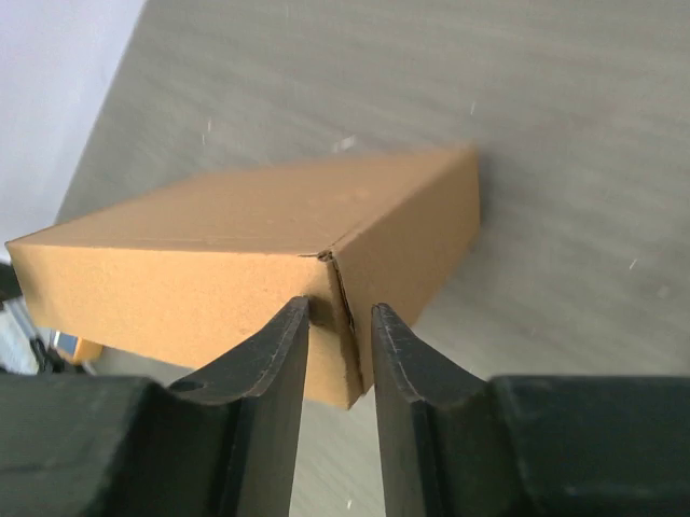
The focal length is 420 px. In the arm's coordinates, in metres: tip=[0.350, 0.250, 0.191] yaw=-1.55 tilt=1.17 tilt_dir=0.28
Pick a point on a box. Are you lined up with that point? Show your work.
Box: pixel (174, 274)
Going straight down, the gripper lands at: (338, 309)
Error right in the picture ≈ -0.075 m
Error up in the picture ≈ 0.018 m
Picture right, in the arm's axes = (cos(yaw), sin(yaw)) = (cos(-1.55), sin(-1.55)) = (0.021, -1.000)
Picture up, in the arm's axes = (-sin(yaw), cos(yaw)) = (1.000, 0.021)
Move = error right × picture right + error up × picture up = -0.075 × (0.021, -1.000) + 0.018 × (1.000, 0.021) = (0.016, 0.075) m
New position = tip + move = (0.350, 0.250) + (0.016, 0.075) = (0.366, 0.325) m
Distance to move = √(0.016² + 0.075²) = 0.077 m
Lined up (within 0.02 m)? 0.077 ≥ 0.02, so no
